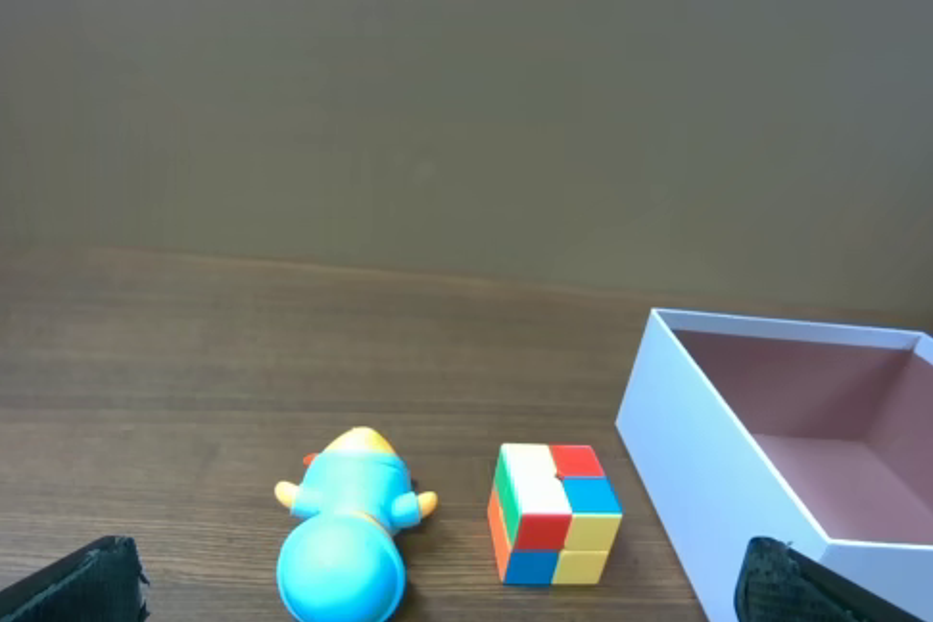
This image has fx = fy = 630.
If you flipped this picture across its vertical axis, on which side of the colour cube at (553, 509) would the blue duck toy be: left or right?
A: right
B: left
A
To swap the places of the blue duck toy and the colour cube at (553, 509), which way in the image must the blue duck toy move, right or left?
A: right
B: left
A
